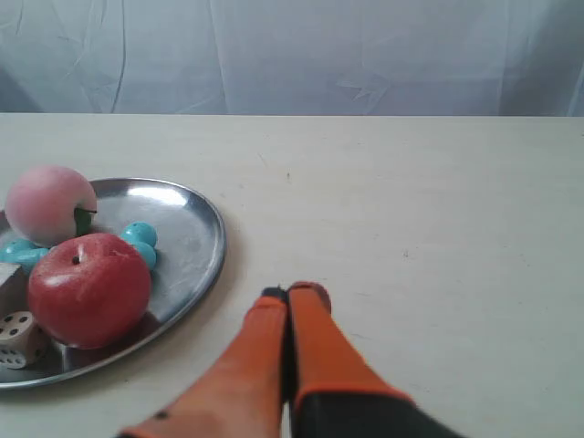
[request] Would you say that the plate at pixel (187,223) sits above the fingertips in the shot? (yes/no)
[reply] Yes.
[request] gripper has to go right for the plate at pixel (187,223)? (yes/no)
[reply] No.
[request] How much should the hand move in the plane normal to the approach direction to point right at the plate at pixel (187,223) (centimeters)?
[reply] left 10.3 and down 11.3
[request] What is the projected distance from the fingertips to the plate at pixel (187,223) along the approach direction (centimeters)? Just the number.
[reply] 33.0
